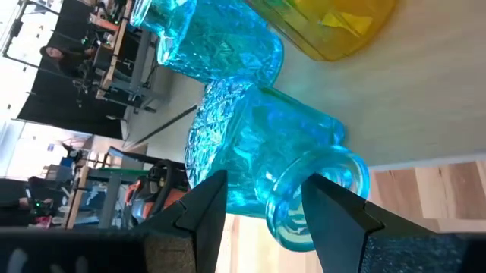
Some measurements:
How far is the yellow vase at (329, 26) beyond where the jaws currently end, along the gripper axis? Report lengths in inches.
1.7 in forward.

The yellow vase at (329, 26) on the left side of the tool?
No

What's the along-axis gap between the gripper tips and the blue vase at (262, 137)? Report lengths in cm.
0.9 cm.

